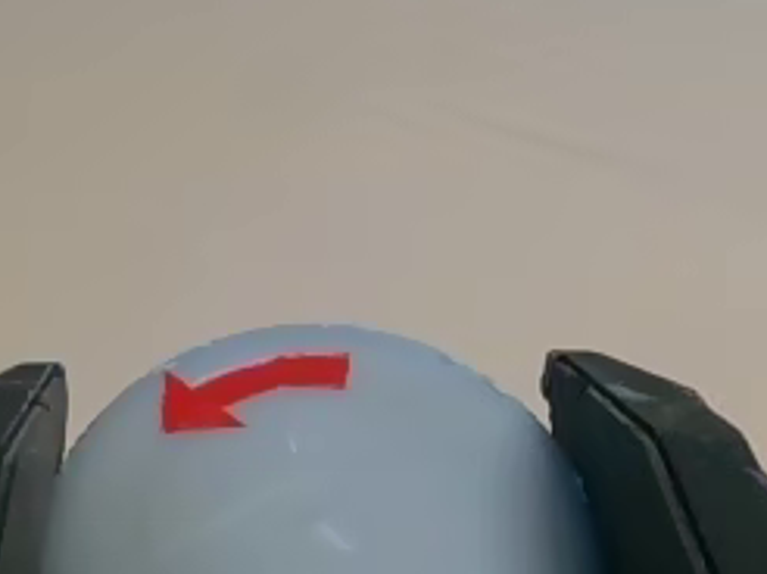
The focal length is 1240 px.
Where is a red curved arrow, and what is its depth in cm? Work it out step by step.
Position in the image: (257, 388)
Endpoints: (160, 407), (348, 376)
Span in the image = √((348 - 160)² + (407 - 376)²) = 191 px
Physical span ≈ 1.8 cm
Distance = focal length × physical span / span in the image = 1240 × 1.8 / 191 = 11.7 cm
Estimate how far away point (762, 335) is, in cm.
36.8
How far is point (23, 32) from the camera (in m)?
0.513
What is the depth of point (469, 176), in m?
0.432
